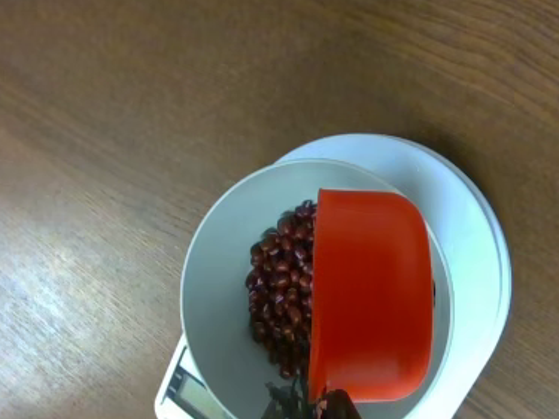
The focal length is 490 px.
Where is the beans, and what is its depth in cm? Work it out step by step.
Location: (280, 291)
Opposite edges: (276, 364), (281, 216)
Span in the image = √((281 − 276)² + (364 − 216)²) = 148 px
True span ≈ 7.4 cm
Depth = focal length × true span / span in the image = 490 × 7.4 / 148 = 24.5 cm
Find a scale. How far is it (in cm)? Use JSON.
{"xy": [473, 291], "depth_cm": 22.1}
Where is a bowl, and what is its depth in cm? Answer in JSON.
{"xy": [212, 291], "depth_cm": 23.0}
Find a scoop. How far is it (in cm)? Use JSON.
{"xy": [367, 293], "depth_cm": 11.6}
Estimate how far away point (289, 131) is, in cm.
29.6
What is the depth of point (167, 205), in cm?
32.4
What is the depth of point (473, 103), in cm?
26.1
